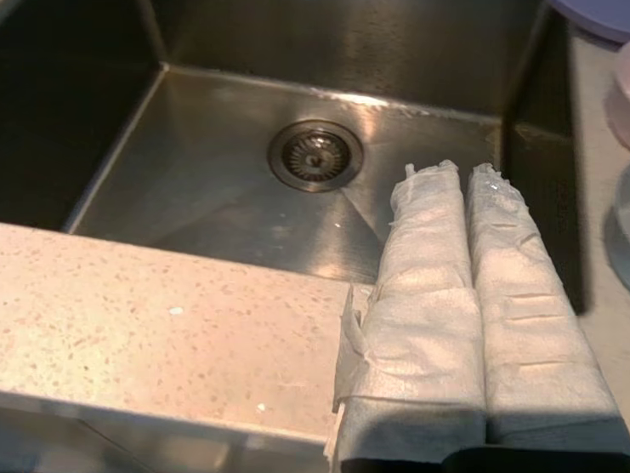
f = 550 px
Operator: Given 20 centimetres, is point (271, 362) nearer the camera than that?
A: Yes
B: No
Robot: B
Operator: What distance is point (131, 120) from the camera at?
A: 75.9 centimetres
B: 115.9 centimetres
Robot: A
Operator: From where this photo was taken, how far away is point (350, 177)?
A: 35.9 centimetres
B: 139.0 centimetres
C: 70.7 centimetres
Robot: C
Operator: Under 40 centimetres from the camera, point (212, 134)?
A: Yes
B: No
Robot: B
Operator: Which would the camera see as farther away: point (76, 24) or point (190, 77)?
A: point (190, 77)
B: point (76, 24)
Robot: A
